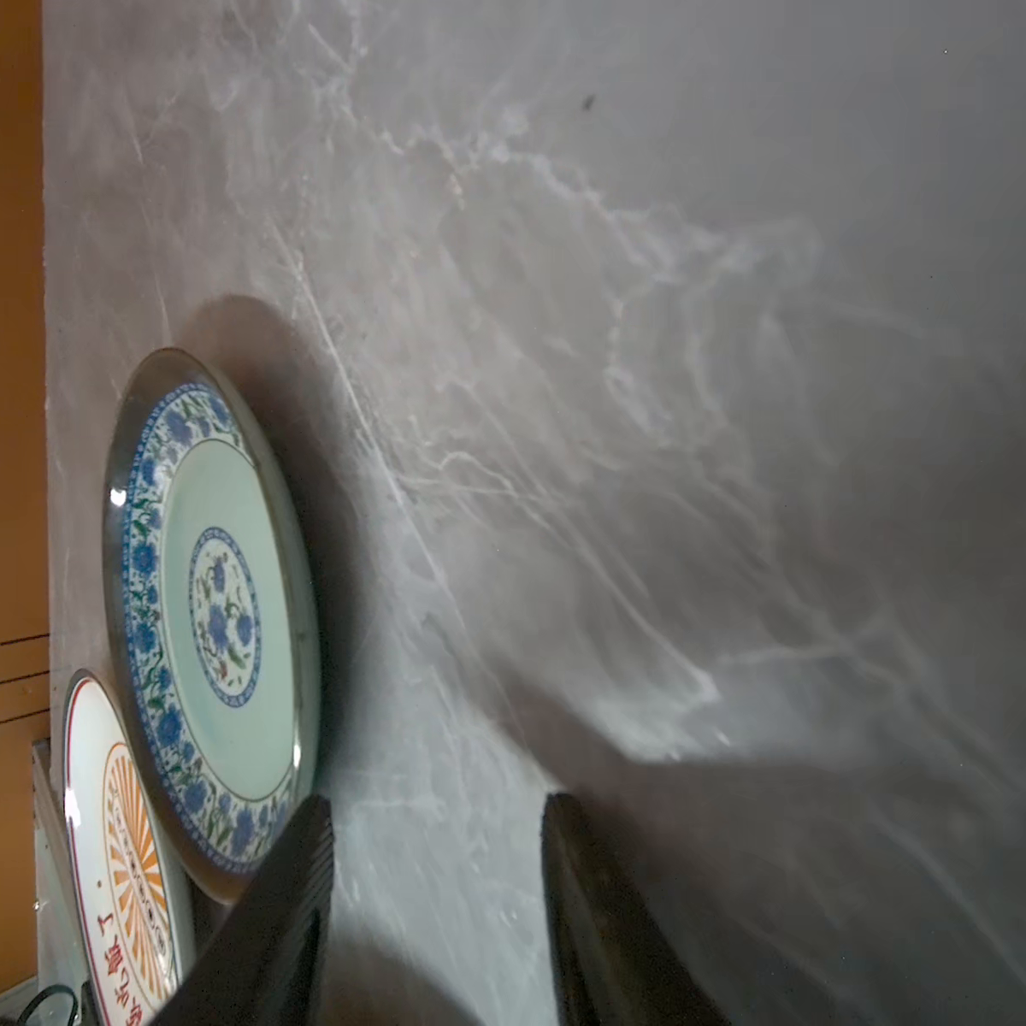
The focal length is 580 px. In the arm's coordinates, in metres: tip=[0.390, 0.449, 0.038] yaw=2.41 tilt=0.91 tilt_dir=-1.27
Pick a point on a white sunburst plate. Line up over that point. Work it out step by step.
White sunburst plate: pixel (127, 878)
Where the gripper would land: (502, 784)
Gap right in the picture ≈ -0.240 m
Gap up in the picture ≈ -0.134 m
Picture right, in the arm's axes = (cos(yaw), sin(yaw)) = (cos(2.41), sin(2.41)) = (-0.744, 0.668)
Picture up, in the arm's axes = (-sin(yaw), cos(yaw)) = (-0.668, -0.744)
Move = gap right · picture right + gap up · picture up = -0.240 · (-0.744, 0.668) + (-0.134) · (-0.668, -0.744) = (0.268, -0.061) m
Goal = tip + move = (0.390, 0.449) + (0.268, -0.061) = (0.658, 0.388) m
Length of the move = √(0.268² + (-0.061)²) = 0.275 m
Lined up before moving (within 0.02 m)? 0.275 ≥ 0.02, so no
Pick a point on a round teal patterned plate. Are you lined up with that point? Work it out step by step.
Round teal patterned plate: pixel (208, 589)
Where the gripper would land: (502, 784)
Gap right in the picture ≈ -0.127 m
Gap up in the picture ≈ 0.017 m
Picture right, in the arm's axes = (cos(yaw), sin(yaw)) = (cos(2.41), sin(2.41)) = (-0.744, 0.668)
Picture up, in the arm's axes = (-sin(yaw), cos(yaw)) = (-0.668, -0.744)
Move = gap right · picture right + gap up · picture up = -0.127 · (-0.744, 0.668) + 0.017 · (-0.668, -0.744) = (0.083, -0.097) m
Goal = tip + move = (0.390, 0.449) + (0.083, -0.097) = (0.473, 0.352) m
Length of the move = √(0.083² + (-0.097)²) = 0.128 m
Lined up (within 0.02 m)? 0.128 ≥ 0.02, so no
